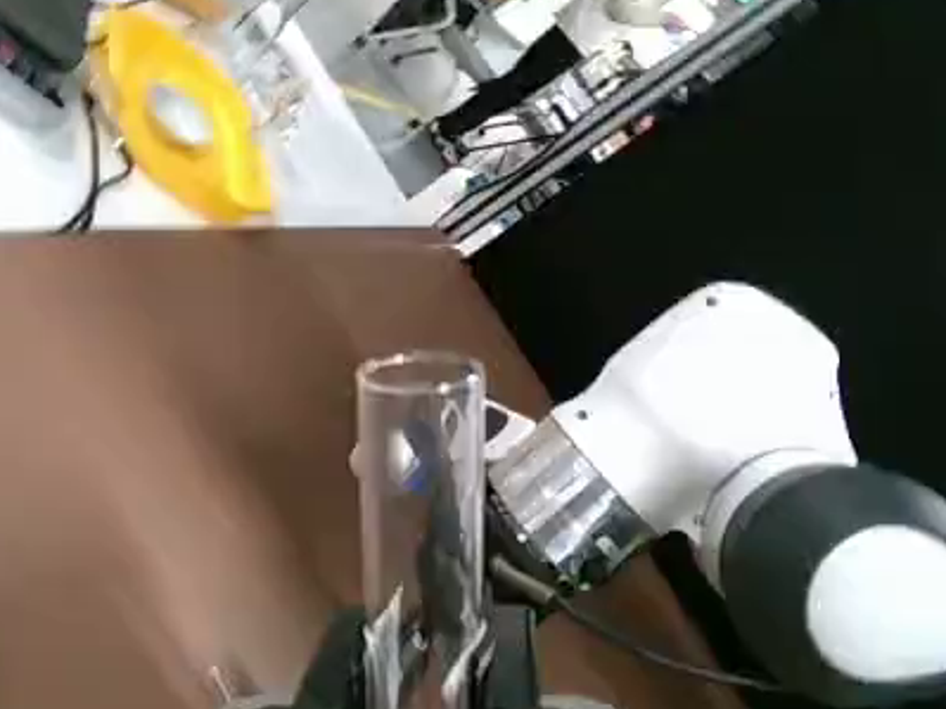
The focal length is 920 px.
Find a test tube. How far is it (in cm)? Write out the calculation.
Location: (418, 397)
Opposite edges: (368, 633), (484, 633)
Apparent size = 484 − 368 = 116 px
True size ≈ 1.7 cm
Distance = focal length × true size ÷ apparent size = 920 × 1.7 ÷ 116 = 13.5 cm
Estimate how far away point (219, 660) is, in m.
0.517
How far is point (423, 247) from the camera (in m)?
1.241
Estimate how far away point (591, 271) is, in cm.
132.4
